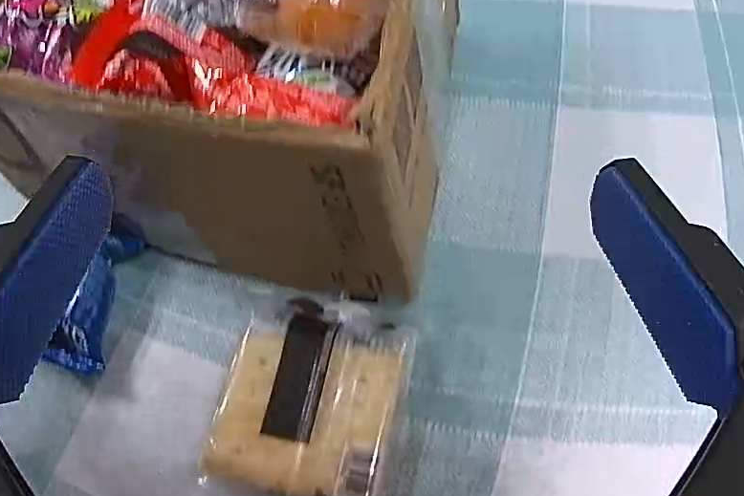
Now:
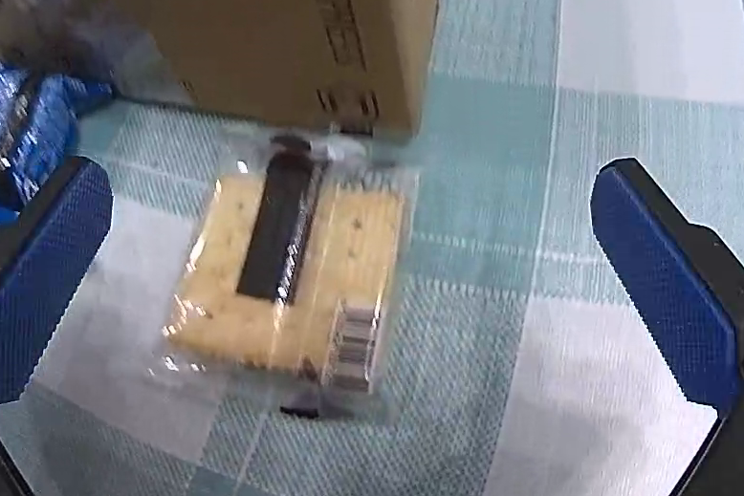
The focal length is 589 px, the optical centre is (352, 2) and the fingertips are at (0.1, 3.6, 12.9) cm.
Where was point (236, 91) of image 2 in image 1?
[256, 258]
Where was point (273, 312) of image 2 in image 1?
[291, 450]
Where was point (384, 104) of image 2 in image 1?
[387, 282]
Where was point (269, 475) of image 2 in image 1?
out of view
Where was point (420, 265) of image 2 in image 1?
[415, 410]
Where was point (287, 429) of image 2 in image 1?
out of view
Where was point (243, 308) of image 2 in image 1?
[266, 445]
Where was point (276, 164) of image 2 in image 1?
[294, 326]
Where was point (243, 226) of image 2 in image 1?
[265, 378]
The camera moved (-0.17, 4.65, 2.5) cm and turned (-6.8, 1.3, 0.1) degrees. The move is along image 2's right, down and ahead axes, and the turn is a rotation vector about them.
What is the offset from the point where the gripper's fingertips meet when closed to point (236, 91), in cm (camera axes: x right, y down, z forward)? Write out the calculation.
Match in image 1: (256, 258)
Lens distortion: too large to triangulate
Depth: about 20.2 cm
Right of the camera = (x - centre x) * depth / focal length = (236 - 352) * 20.2 / 589 = -4.0 cm
Down from the camera = (y - centre y) * depth / focal length = (91 - 2) * 20.2 / 589 = 3.1 cm
From the fingertips = (right, down, depth) - fingertips = (-4.0, 3.1, 20.2) - (0.1, 3.6, 12.9) = (-4.1, -0.5, 7.3) cm
Would the fingertips close on that exact spot? no
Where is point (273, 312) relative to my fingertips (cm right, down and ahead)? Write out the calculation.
Match in image 1: (291, 450)
Lens distortion: too large to triangulate
Depth: about 15.0 cm
Right of the camera: about -2.3 cm
Down from the camera: about 8.9 cm
From the fingertips = (right, down, depth) - fingertips = (-2.3, 8.9, 15.0) - (0.1, 3.6, 12.9) = (-2.4, 5.3, 2.1) cm
Would the fingertips close on that exact spot? no
